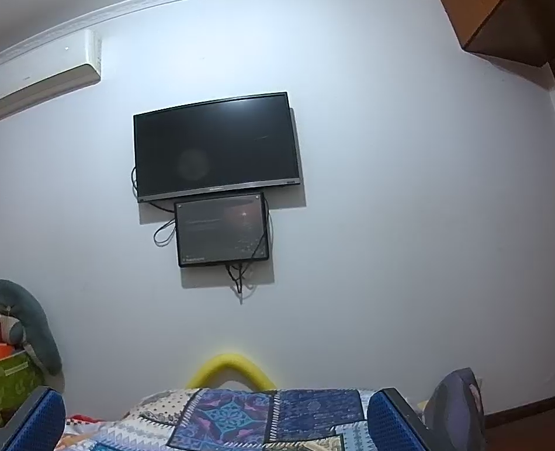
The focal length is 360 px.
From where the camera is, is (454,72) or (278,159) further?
(454,72)

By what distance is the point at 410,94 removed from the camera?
167.6 centimetres

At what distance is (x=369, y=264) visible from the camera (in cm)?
158.8

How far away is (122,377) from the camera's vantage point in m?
1.53

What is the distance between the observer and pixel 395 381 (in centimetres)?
153.2

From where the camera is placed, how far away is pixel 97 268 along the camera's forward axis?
1592mm

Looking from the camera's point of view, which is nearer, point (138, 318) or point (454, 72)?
point (138, 318)

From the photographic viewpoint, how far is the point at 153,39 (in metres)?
1.72

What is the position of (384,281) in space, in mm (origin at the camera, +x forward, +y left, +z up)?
(1579, -490, -238)

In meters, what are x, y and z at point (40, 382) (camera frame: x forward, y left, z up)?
(1.436, 1.210, -0.780)

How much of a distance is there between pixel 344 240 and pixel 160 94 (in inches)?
44.73

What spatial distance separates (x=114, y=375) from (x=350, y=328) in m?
1.17

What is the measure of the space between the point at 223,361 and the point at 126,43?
5.800 ft

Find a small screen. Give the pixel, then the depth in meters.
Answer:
(221,230), 1.532 meters

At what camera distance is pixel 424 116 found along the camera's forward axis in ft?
5.46

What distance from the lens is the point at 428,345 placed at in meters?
1.55

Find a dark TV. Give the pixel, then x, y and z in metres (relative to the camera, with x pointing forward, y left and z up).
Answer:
(218, 146), at (1.574, 0.250, 0.354)

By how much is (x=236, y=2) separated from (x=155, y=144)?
96.8 cm
